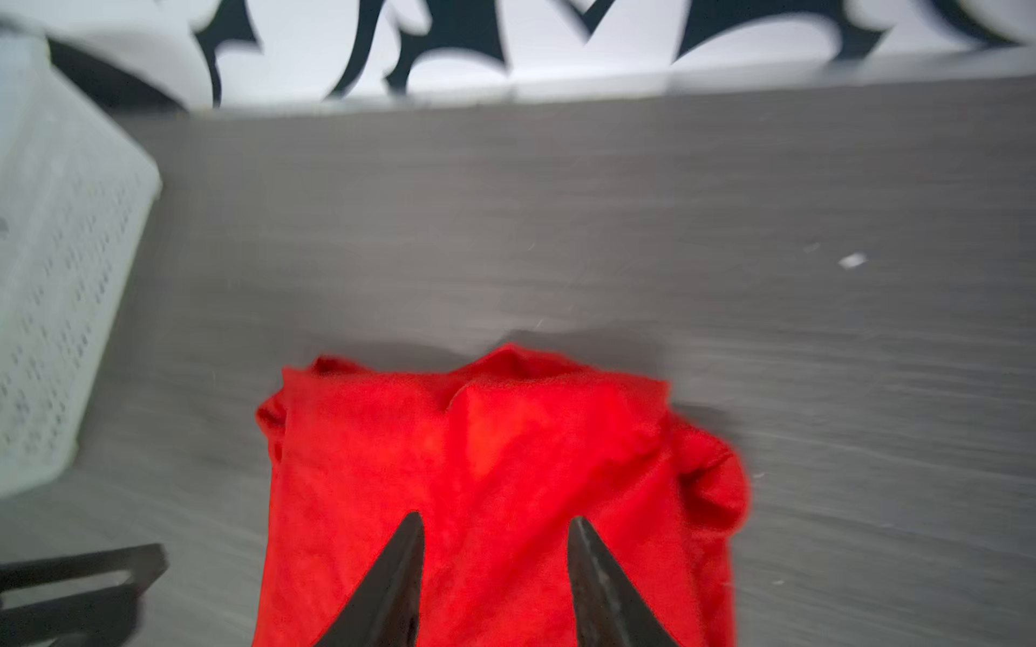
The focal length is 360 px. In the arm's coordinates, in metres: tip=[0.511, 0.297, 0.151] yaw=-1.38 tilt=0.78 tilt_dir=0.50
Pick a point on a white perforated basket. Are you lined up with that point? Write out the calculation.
White perforated basket: at (81, 183)
Spot straight below the gripper: (552, 482)
Offset right in the image: about -0.361 m
Offset up in the image: about 0.208 m
Image right, in the arm's axes = (cos(yaw), sin(yaw)) = (cos(-1.38), sin(-1.38)) = (0.190, -0.982)
Image up, in the arm's axes = (-sin(yaw), cos(yaw)) = (0.982, 0.190)
Move = offset right * image right + offset up * image up = -0.361 * (0.190, -0.982) + 0.208 * (0.982, 0.190) = (0.136, 0.394) m
Goal = tip + move = (0.511, 0.297) + (0.136, 0.394) = (0.647, 0.691) m
Length of the move = sqrt(0.136^2 + 0.394^2) = 0.417 m
Lined up (within 0.02 m)? 0.417 >= 0.02, so no
